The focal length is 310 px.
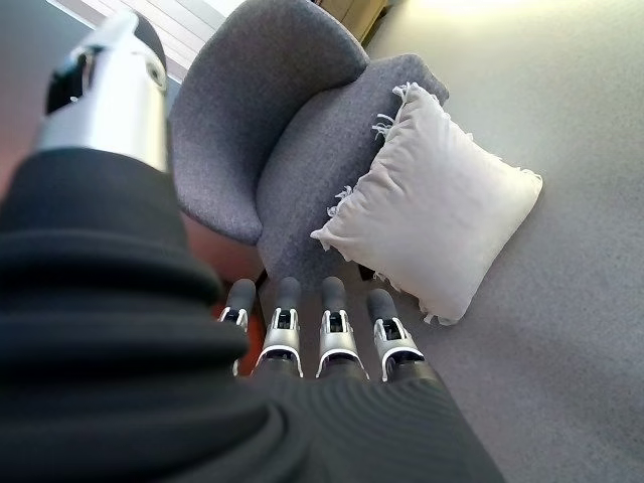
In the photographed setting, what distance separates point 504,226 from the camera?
679mm

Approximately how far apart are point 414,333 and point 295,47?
872 mm

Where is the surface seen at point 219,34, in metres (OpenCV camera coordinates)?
(-0.279, -0.647, 1.104)

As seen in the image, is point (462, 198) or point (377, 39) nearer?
point (462, 198)

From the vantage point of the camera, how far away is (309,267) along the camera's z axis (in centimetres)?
79.1

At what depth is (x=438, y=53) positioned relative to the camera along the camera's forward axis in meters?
1.289

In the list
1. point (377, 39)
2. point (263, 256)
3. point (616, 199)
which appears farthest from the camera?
point (377, 39)

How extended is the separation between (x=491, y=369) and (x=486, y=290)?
0.553 ft

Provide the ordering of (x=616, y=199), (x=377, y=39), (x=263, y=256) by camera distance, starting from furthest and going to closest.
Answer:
(x=377, y=39) > (x=263, y=256) > (x=616, y=199)

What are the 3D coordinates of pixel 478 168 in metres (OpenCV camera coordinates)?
(0.371, -0.111, 0.664)

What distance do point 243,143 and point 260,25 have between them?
392 millimetres

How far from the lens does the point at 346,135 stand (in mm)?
775

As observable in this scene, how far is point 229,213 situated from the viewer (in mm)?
943

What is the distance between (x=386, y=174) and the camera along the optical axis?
66.3cm

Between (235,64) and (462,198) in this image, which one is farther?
(235,64)

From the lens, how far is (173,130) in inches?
45.64

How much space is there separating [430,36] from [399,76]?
87.6 cm

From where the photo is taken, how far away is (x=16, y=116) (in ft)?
3.794

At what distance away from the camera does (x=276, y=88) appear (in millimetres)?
1131

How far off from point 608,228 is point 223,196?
935 mm

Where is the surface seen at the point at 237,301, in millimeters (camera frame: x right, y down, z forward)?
(-28, 36, 141)

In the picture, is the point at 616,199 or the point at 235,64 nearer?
the point at 616,199

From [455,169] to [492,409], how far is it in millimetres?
478
